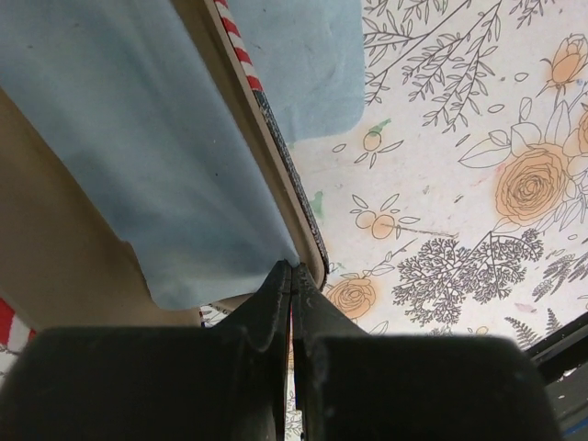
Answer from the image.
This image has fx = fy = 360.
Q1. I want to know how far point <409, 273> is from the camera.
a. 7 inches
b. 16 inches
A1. a.

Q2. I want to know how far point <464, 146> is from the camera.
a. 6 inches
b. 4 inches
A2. a.

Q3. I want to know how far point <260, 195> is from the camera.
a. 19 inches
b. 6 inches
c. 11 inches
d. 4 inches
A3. b.

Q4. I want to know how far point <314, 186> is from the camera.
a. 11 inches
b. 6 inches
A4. b.

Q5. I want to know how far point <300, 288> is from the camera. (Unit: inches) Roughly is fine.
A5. 4 inches.

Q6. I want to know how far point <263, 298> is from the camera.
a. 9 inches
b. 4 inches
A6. b.

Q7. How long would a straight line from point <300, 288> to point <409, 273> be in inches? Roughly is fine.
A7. 4 inches.

